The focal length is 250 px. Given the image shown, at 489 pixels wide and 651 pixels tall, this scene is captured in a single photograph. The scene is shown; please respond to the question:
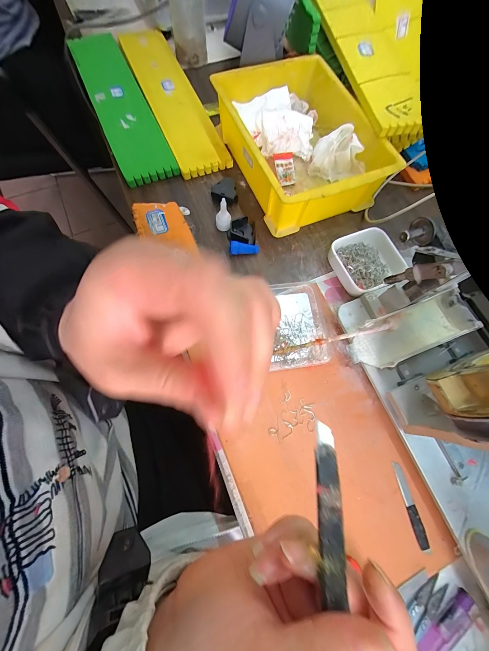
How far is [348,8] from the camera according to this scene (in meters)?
0.414

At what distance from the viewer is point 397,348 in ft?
0.968

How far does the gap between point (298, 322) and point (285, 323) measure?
0.057 ft

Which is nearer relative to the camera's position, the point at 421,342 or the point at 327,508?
the point at 327,508

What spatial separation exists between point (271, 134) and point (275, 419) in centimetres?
39.7

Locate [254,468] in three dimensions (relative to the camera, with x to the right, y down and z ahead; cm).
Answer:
(1.0, 15.0, 26.6)

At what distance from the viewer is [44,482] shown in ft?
0.565

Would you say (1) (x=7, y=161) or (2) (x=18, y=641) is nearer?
(2) (x=18, y=641)

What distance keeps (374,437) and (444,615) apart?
15.7cm

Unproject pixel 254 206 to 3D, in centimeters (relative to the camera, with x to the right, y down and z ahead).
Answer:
(1.5, -18.0, 38.3)

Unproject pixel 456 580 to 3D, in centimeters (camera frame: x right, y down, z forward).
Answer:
(20.6, 24.8, 24.6)

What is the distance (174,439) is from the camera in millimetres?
413

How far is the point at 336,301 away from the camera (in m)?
0.336

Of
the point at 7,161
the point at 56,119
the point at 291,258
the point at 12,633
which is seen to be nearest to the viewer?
the point at 12,633

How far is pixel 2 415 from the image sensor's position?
0.164 m

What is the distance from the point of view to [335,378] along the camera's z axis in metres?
0.301

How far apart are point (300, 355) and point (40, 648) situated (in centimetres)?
28.4

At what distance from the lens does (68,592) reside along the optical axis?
161mm

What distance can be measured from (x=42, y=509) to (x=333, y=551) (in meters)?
0.180

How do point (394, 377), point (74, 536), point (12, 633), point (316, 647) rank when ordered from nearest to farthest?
1. point (316, 647)
2. point (12, 633)
3. point (74, 536)
4. point (394, 377)

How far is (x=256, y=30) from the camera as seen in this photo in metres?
0.380

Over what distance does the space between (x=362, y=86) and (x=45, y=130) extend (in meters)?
0.695

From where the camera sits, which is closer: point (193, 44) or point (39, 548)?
point (39, 548)
